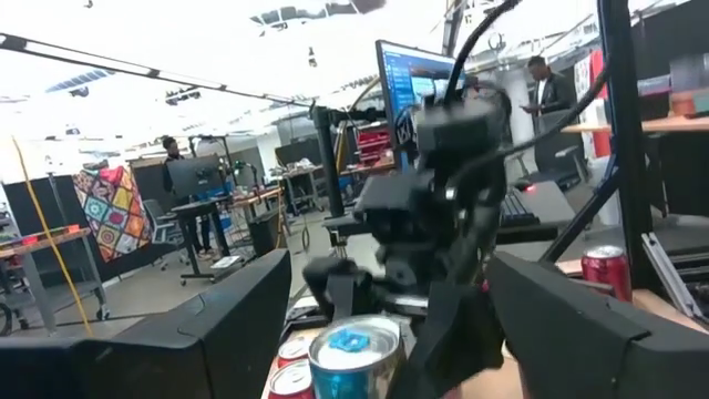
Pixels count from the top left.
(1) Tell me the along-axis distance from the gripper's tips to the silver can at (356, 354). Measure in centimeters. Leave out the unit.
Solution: 5.3
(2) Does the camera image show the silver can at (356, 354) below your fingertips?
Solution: yes
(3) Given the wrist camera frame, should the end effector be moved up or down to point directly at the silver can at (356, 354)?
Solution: down
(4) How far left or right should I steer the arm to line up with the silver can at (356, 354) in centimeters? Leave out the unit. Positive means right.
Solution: -1.1
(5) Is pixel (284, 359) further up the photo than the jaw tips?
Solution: no
